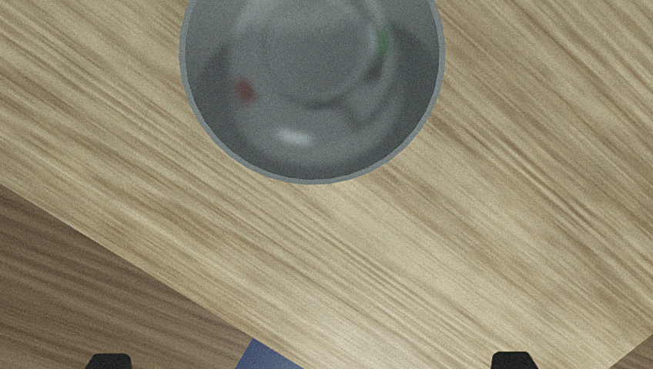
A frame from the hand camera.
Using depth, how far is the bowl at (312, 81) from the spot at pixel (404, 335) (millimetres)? 191 millimeters
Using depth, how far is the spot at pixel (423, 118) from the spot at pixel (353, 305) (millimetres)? 155 millimeters
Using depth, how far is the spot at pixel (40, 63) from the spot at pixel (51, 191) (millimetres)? 78 millimeters
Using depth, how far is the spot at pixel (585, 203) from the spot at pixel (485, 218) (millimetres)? 63 millimeters
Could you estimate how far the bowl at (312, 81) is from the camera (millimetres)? 339 millimeters
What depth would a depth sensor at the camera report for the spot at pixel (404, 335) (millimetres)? 421 millimeters
